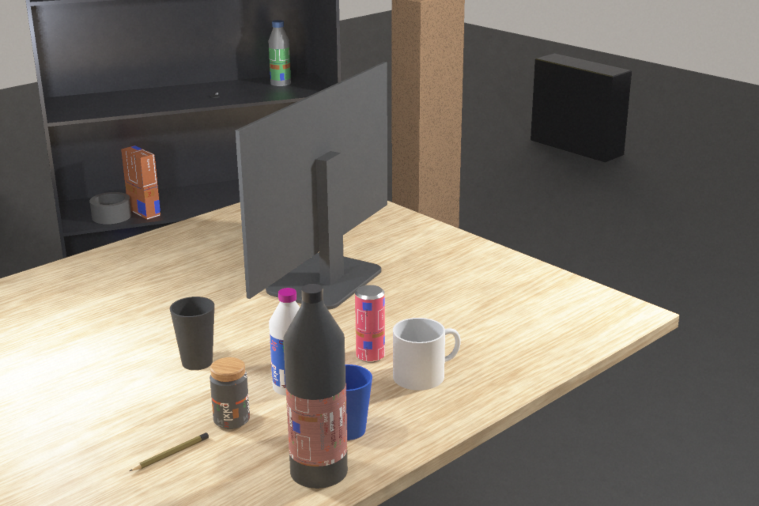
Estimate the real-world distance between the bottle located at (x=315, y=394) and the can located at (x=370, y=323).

0.38 m

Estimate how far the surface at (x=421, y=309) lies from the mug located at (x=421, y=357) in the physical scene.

0.31 m

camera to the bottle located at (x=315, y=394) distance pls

1.51 m

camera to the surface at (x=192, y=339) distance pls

1.85 m

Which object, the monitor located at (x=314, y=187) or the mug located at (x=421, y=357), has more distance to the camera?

the monitor

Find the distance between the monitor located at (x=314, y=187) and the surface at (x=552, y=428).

1.13 m

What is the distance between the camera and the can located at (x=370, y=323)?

1.87 m

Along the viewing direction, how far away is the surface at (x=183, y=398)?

1.80 m

